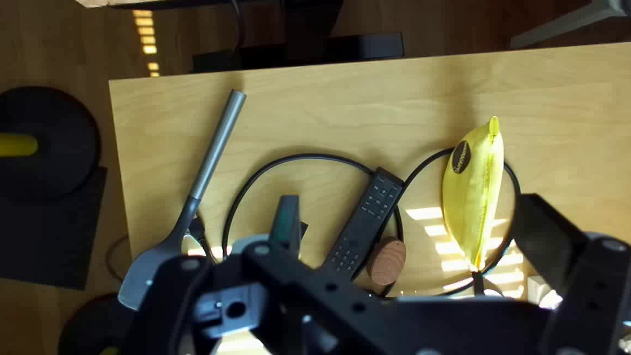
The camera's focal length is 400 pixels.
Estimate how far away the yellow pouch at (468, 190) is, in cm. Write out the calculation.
Actual size ≈ 8.1 cm
Edge pixels: (441, 185), (498, 196)
Size in the image = √((498 − 441)² + (196 − 185)²) = 58 px
Distance from the camera = focal length × actual size / size in the image = 400 × 8.1 / 58 = 55.9 cm
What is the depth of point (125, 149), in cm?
55.4
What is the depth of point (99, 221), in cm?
130.2
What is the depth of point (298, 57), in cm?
109.6
